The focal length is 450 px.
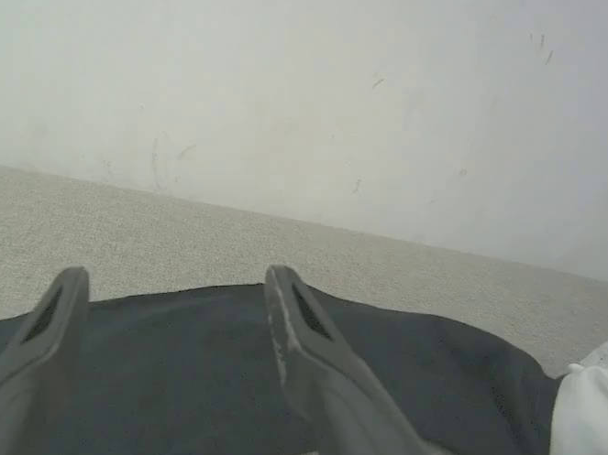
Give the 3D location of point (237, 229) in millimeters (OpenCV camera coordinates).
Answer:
(-58, 2, 396)

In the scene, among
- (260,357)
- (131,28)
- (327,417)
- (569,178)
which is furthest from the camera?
(569,178)

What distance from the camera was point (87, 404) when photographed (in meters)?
0.195

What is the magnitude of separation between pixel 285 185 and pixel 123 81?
240mm

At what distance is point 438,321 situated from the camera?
0.292m

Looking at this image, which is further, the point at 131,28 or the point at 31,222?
the point at 131,28

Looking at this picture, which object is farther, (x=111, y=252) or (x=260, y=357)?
(x=111, y=252)

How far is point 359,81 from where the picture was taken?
54.4 centimetres

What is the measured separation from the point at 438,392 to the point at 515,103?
443 mm

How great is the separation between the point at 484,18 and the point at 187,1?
31.9 cm

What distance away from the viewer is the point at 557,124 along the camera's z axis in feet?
2.049

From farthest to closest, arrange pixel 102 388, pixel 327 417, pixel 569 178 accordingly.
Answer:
pixel 569 178 > pixel 102 388 > pixel 327 417

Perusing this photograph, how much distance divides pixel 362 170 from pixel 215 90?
214 mm

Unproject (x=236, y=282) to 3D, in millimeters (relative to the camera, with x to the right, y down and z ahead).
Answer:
(-47, 38, 312)

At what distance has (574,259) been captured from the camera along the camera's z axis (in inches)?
29.77

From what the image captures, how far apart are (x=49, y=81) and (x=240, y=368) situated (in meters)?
0.417

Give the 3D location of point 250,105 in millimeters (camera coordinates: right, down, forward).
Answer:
(-62, -143, 533)

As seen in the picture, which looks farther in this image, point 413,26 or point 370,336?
point 413,26

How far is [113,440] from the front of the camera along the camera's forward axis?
0.185 meters

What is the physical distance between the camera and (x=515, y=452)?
0.248 m

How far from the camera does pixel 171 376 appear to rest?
0.222m

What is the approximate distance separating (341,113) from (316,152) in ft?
0.182

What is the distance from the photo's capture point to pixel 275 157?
22.66 inches
